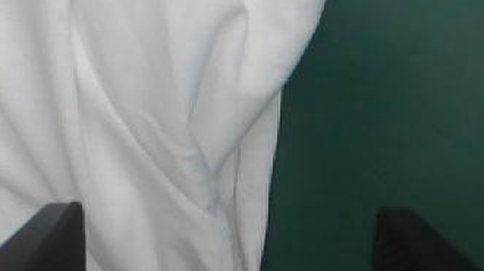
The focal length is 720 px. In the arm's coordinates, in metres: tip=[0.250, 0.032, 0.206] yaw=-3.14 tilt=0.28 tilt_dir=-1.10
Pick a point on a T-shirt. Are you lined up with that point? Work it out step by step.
T-shirt: pixel (176, 189)
Where the gripper would land: (269, 123)
Gap right in the image ≈ -0.025 m
Gap up in the image ≈ -0.015 m
Image right, in the arm's axes = (cos(yaw), sin(yaw)) = (cos(-3.14), sin(-3.14)) = (-1.000, -0.002)
Image up, in the arm's axes = (-sin(yaw), cos(yaw)) = (0.002, -1.000)
Move = gap right · image right + gap up · image up = -0.025 · (-1.000, -0.002) + (-0.015) · (0.002, -1.000) = (0.025, 0.015) m
Target = tip + move = (0.250, 0.032) + (0.025, 0.015) = (0.275, 0.047) m
Distance to move = √(0.025² + 0.015²) = 0.029 m
Lined up (within 0.02 m)? 0.029 ≥ 0.02, so no
